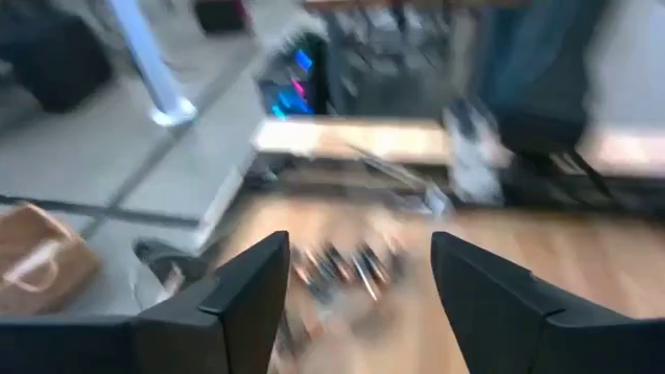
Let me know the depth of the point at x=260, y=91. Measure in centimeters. 158 centimeters
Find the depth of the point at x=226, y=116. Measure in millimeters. 2406 millimeters
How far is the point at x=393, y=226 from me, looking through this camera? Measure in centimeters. 42 centimeters
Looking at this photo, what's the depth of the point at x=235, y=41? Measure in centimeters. 347 centimeters
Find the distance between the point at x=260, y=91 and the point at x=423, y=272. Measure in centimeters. 139 centimeters
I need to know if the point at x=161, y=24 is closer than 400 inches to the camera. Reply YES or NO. YES
